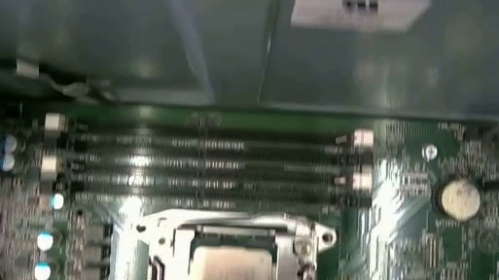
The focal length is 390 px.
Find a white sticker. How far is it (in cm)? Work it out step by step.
Pixel: (321, 8)
Edge pixels: (294, 6), (421, 14)
Size in the image = sqrt((421 - 294)^2 + (14 - 6)^2) = 127 px
Real size: about 3.0 cm
Depth = focal length * real size / size in the image = 390 * 3.0 / 127 = 9.2 cm
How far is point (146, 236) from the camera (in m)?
0.193
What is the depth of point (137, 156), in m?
0.196
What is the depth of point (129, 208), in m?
0.195
